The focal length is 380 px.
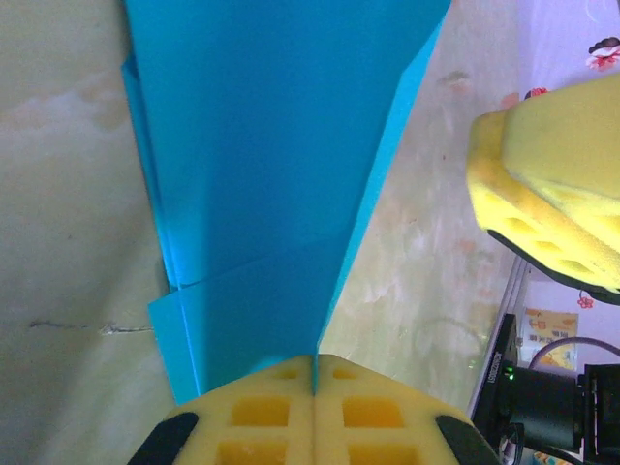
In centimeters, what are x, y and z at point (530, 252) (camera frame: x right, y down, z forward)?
(6.6, 0.6, 11.4)

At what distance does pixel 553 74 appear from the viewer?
0.502 metres

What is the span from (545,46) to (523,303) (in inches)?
13.67

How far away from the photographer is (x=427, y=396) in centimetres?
7.0

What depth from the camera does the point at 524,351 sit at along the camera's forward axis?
1.677 feet

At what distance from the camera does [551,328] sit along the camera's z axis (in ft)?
1.622

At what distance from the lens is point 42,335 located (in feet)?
0.202

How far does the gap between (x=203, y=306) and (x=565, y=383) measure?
0.368 m

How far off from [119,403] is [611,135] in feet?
0.345

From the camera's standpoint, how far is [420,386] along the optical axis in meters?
0.208

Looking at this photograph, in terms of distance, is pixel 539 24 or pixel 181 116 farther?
pixel 539 24

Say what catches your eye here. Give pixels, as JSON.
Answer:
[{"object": "blue paper", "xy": [271, 145]}]

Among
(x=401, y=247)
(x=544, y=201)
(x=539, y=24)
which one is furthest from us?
(x=539, y=24)

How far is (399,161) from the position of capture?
17.9 cm

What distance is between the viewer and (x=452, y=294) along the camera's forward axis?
257mm

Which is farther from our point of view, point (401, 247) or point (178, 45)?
point (401, 247)

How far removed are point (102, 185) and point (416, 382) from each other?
0.186m

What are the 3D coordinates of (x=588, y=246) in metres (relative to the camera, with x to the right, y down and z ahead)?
(0.067, 0.003, 0.091)
